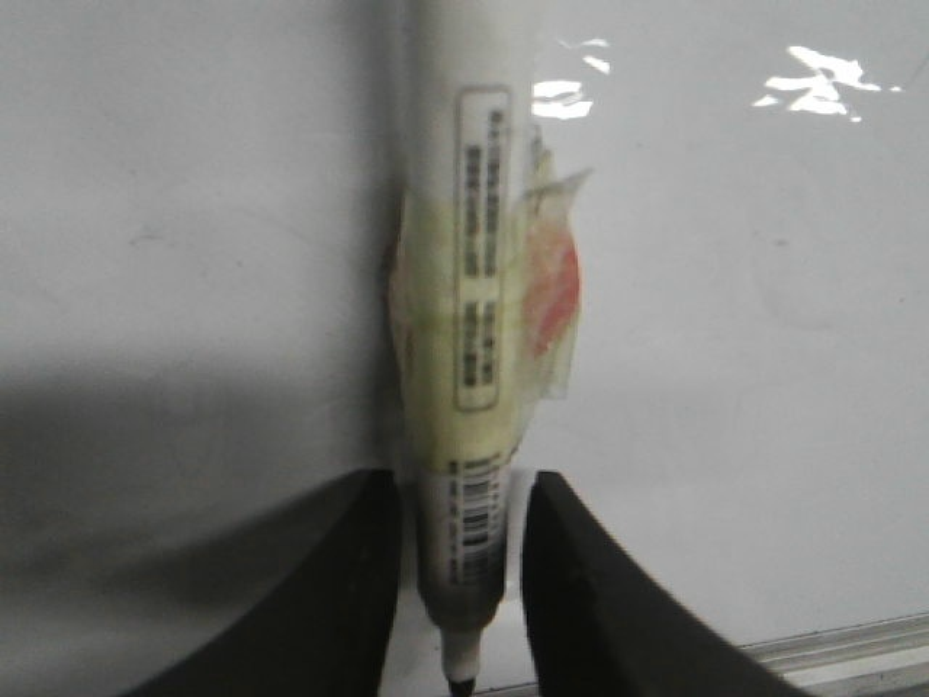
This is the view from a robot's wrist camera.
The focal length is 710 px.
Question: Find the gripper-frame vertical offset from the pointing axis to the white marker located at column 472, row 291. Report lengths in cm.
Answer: Up by 5cm.

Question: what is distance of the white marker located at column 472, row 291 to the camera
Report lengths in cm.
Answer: 8cm.

